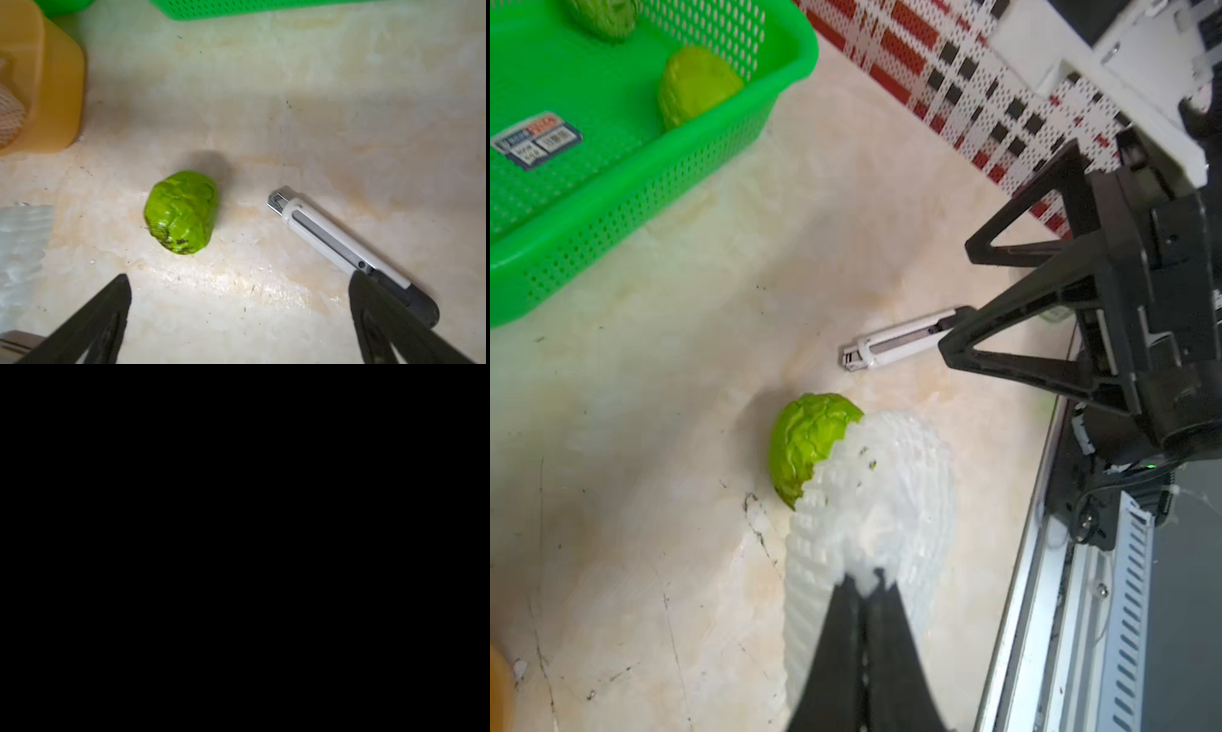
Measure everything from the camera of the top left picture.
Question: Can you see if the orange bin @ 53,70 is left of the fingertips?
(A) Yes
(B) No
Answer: A

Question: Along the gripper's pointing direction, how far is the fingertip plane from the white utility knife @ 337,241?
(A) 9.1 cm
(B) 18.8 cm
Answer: A

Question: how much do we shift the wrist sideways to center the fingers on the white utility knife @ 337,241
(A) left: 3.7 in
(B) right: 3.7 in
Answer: B

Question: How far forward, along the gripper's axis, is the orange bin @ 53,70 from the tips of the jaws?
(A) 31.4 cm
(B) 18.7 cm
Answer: B

